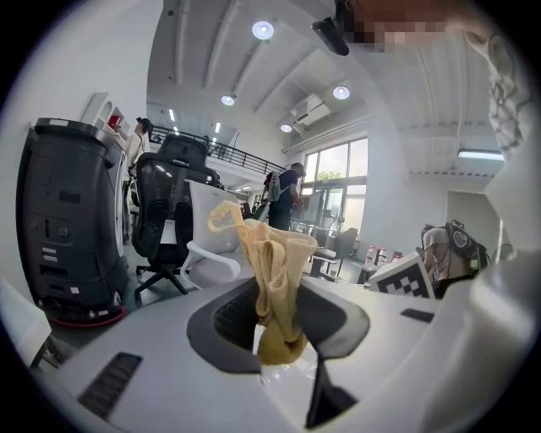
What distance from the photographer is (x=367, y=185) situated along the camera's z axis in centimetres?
345.8

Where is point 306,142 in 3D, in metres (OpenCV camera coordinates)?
(1.570, -3.364, 5.261)

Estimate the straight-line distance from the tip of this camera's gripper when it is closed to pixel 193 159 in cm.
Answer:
82.0

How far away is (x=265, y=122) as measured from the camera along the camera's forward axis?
554.4 cm

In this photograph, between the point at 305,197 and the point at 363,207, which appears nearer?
the point at 305,197

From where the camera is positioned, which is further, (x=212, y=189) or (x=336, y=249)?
(x=336, y=249)

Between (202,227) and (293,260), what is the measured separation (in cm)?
65.7

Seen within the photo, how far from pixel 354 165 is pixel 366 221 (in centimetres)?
215.3

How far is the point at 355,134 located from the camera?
3.786 meters

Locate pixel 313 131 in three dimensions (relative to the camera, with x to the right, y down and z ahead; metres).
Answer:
(1.841, -3.789, 4.966)

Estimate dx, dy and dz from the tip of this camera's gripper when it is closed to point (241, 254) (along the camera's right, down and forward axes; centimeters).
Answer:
(-23.7, 23.8, 81.3)

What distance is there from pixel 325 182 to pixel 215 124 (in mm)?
5532

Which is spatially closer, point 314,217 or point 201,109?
point 314,217

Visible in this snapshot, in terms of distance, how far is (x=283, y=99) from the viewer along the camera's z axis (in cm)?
416.4

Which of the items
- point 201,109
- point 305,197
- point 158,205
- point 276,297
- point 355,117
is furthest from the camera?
point 201,109

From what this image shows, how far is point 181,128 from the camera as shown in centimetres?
439.4

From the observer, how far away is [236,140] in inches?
208.24

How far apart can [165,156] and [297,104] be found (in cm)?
531.5

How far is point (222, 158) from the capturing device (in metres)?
5.194

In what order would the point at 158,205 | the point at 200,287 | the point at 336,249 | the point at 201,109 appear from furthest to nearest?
the point at 201,109 > the point at 336,249 > the point at 158,205 > the point at 200,287

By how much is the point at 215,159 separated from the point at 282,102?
12.187ft

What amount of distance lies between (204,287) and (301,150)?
6.765 meters

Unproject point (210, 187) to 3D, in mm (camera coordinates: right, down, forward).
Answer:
(-387, -181, 745)

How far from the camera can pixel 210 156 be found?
191.21 inches

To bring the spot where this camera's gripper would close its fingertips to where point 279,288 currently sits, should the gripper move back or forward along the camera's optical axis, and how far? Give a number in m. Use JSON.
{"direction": "back", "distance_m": 0.031}

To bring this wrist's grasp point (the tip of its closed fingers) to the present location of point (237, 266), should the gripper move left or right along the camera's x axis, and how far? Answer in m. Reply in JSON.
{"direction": "left", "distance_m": 0.135}

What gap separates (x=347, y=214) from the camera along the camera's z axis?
4214mm
